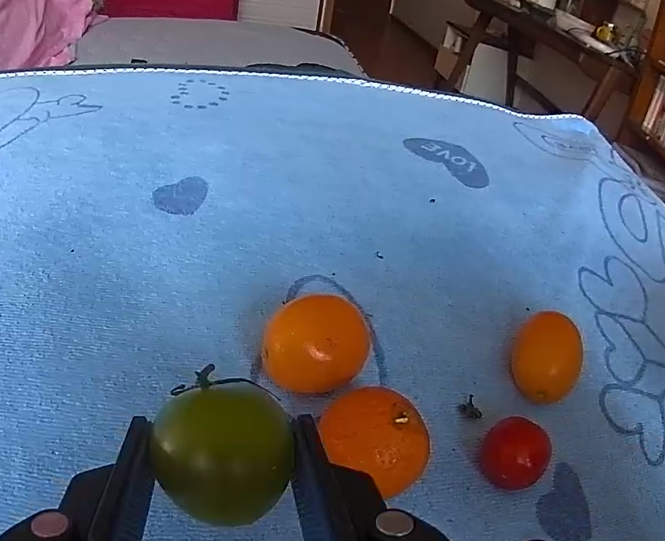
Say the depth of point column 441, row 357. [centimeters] 22.0
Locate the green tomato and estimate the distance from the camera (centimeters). column 221, row 457, 9.6 cm
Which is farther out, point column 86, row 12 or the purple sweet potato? Not in view.
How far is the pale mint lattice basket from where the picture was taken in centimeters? No pale mint lattice basket visible.
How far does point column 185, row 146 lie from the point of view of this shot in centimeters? 30.7
